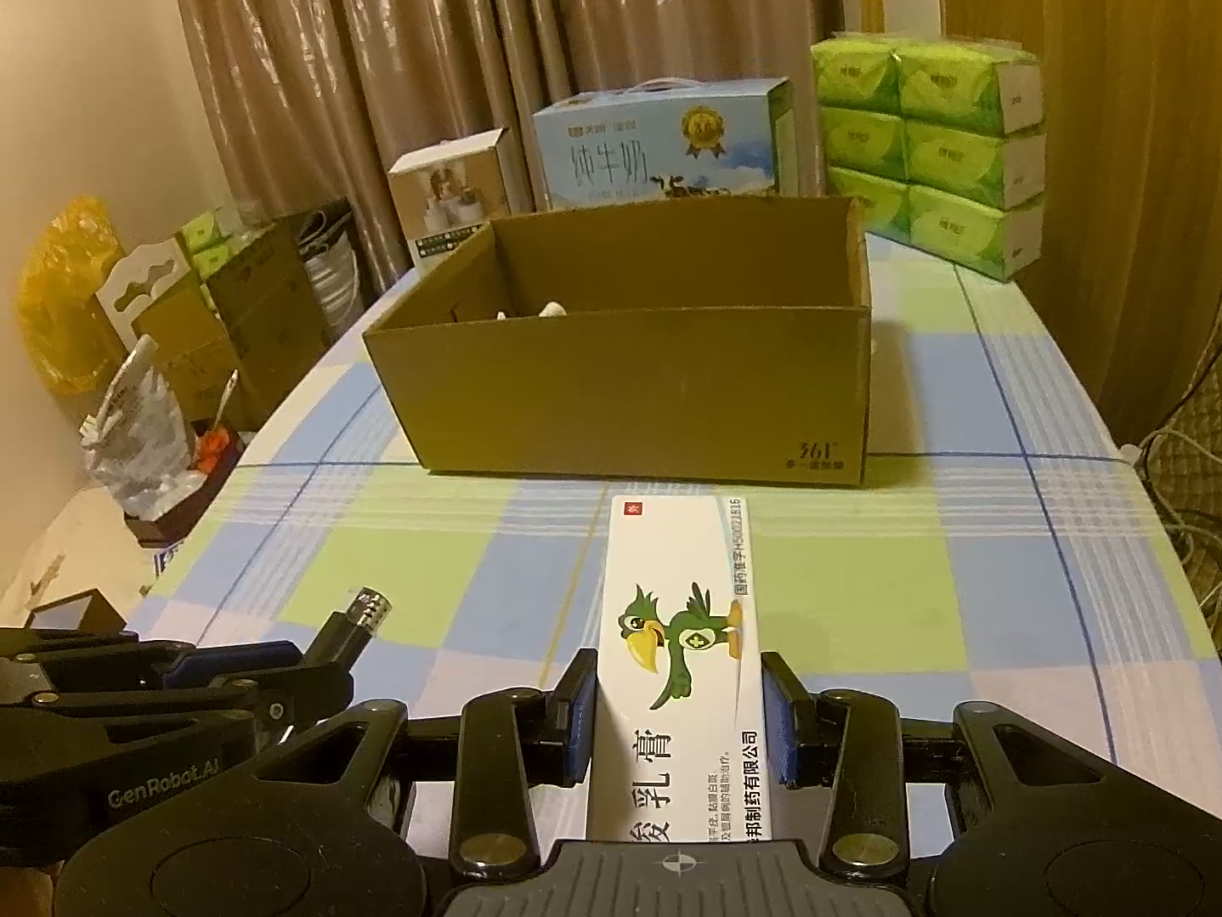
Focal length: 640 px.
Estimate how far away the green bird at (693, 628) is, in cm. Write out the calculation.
Actual size ~ 2.6 cm
Edges: (631, 654), (740, 609)
Apparent size = sqrt((740 - 631)**2 + (654 - 609)**2) = 118 px
Distance from the camera = focal length * actual size / apparent size = 640 * 2.6 / 118 = 14.1 cm
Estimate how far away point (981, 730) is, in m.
0.079
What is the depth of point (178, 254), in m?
1.160
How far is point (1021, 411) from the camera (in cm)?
44.0
